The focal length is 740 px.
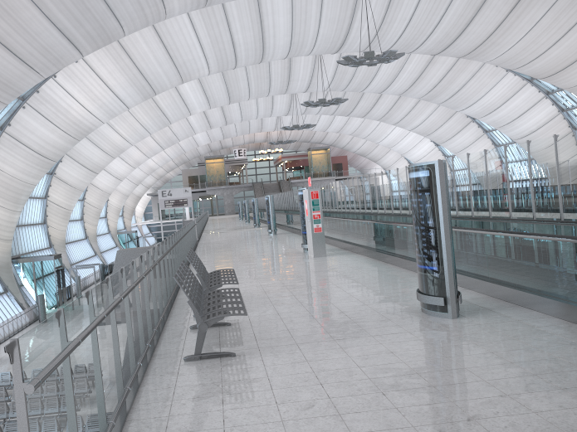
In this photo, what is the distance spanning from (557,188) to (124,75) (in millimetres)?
38364

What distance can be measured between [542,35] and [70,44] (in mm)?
31997

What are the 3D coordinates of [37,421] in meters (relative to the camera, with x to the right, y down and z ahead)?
(-1.20, 0.98, 3.52)

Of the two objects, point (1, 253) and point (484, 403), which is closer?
point (484, 403)

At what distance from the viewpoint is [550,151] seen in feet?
37.9

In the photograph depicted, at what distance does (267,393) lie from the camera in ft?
19.9

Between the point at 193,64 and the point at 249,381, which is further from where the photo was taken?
the point at 193,64

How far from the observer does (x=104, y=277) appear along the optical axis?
2103 inches

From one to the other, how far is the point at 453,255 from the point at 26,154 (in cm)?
4246

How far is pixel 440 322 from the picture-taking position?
8.56m

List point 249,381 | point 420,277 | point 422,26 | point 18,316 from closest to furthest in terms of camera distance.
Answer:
point 249,381, point 420,277, point 18,316, point 422,26

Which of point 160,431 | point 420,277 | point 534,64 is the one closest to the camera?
point 160,431

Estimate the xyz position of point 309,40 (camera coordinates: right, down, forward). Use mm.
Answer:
(1389, -11798, 49147)

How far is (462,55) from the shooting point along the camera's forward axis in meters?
53.9

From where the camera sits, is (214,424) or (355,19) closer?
(214,424)

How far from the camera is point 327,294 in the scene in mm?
11854

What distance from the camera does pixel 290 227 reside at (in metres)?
36.9

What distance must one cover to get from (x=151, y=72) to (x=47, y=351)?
44958mm

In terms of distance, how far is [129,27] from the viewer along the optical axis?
32806 millimetres

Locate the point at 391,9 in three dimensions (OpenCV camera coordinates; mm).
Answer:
(6526, -13112, 46563)

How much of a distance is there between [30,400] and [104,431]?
6.01 ft

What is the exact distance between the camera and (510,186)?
1324 centimetres

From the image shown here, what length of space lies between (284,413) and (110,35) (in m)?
29.6
